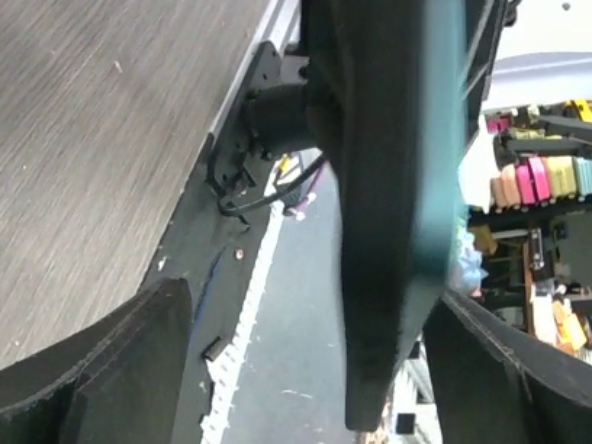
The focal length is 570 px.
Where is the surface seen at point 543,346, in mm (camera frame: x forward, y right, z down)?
(94, 41, 21)

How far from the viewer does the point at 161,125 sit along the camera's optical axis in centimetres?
42.3

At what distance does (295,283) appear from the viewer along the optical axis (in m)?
0.573

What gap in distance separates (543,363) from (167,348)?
3.03 inches

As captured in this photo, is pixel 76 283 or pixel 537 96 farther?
pixel 537 96

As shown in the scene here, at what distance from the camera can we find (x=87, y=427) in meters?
0.082

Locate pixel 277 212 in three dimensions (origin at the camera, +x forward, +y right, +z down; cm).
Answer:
(56.3, -1.7, -0.9)

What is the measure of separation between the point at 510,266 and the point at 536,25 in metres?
4.121

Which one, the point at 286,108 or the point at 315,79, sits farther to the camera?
the point at 286,108

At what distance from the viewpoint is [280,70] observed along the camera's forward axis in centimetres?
58.7

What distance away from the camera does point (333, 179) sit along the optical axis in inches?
27.52

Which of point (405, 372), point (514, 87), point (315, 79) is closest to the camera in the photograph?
point (315, 79)

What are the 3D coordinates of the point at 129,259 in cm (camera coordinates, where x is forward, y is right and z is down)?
(37.3, -10.7, 2.4)

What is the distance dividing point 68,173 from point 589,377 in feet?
1.041

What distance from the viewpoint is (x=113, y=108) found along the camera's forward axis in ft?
1.247

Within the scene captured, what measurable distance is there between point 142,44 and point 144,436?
36.0 cm

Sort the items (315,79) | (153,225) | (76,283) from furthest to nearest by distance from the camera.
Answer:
(153,225)
(76,283)
(315,79)

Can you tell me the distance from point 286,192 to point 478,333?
0.393 meters

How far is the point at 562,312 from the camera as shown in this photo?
9.481 ft

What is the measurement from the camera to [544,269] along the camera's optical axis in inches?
116.92

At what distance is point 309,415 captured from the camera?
561 millimetres

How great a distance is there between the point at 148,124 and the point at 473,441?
1.163 feet

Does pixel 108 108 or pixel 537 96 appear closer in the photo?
pixel 108 108
